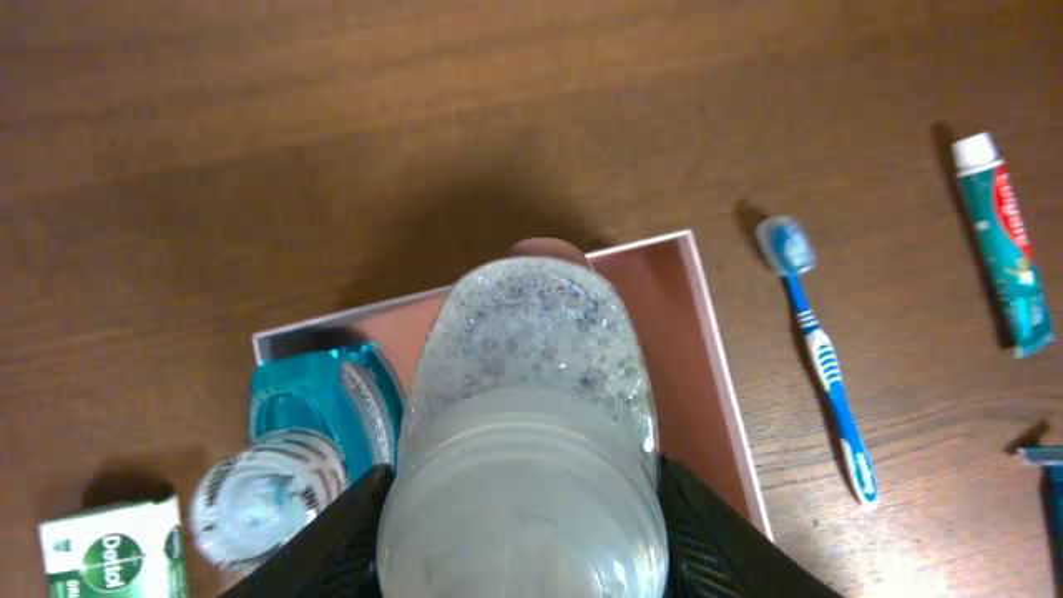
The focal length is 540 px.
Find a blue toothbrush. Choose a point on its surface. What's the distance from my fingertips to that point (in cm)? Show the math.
Where the fingertips would meet: at (528, 491), depth: about 9.5 cm
Blue toothbrush: at (781, 233), depth: about 32.2 cm
Ahead = object depth - fingertip depth = 32.2 - 9.5 = 22.7 cm
Right of the fingertips: about 14.9 cm
Down from the fingertips: about -7.4 cm
Distance = sqrt(ahead^2 + right^2 + down^2) = sqrt(22.7^2 + 14.9^2 + (-7.4)^2) = 28.1 cm
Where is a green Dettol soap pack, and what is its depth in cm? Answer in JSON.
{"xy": [112, 547], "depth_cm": 26.8}
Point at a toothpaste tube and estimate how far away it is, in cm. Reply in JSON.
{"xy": [990, 200], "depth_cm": 33.7}
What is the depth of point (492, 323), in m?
0.09
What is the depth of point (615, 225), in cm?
33.2
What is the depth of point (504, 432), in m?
0.08
